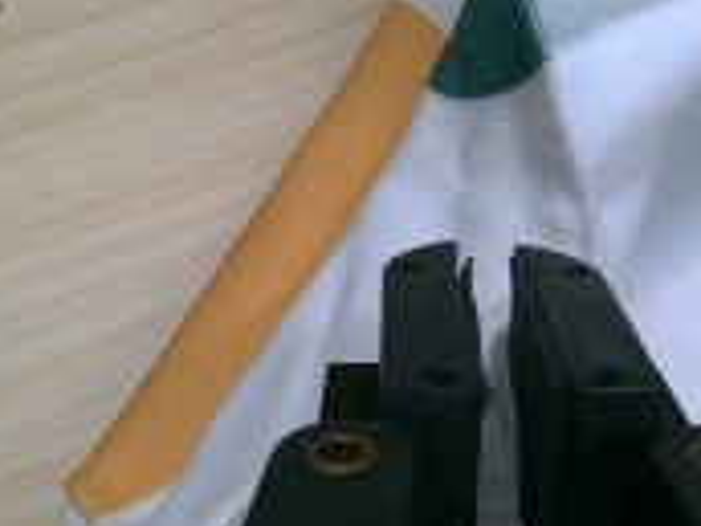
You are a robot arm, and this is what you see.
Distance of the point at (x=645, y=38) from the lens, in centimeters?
It's 15.5 centimeters away.
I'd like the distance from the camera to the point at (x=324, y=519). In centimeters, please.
Roughly 6.8 centimeters.
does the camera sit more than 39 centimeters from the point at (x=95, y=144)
nope
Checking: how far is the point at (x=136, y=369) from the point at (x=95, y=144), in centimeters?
I get 5.5 centimeters.
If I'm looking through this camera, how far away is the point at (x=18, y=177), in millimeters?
207 millimeters.
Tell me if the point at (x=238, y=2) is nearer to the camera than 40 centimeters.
yep
